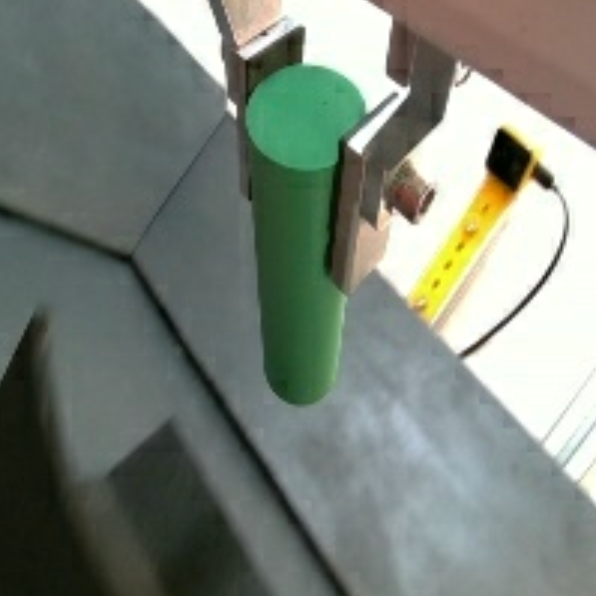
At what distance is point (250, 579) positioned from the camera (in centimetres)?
21.7

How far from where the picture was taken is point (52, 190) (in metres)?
0.38

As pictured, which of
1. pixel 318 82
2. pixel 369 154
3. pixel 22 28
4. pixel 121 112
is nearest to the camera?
pixel 369 154

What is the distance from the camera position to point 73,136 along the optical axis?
40.2 centimetres

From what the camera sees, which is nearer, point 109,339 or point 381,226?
point 381,226

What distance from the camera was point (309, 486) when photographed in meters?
0.36

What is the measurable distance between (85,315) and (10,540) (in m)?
0.21

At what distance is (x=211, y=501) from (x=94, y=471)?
0.213ft

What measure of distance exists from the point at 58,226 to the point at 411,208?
362 millimetres

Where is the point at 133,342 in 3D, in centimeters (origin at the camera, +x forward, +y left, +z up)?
(36.7, 13.1, -2.7)

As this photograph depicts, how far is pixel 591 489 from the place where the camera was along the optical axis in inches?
17.32

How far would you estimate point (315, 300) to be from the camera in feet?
0.48

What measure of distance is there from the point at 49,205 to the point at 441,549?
371 millimetres

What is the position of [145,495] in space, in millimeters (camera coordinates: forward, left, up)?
(233, 78, -75)

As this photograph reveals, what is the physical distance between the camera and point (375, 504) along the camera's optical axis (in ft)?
1.17

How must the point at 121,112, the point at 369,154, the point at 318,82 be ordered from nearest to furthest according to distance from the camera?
the point at 369,154 < the point at 318,82 < the point at 121,112

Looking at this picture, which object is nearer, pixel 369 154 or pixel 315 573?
pixel 369 154

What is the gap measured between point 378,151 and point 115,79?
1.351ft

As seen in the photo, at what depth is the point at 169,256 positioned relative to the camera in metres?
0.47

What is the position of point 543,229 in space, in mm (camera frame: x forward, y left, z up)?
(524, -269, 56)

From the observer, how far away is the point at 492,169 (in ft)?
1.63

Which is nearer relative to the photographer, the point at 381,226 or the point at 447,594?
the point at 381,226

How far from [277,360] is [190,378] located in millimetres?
242
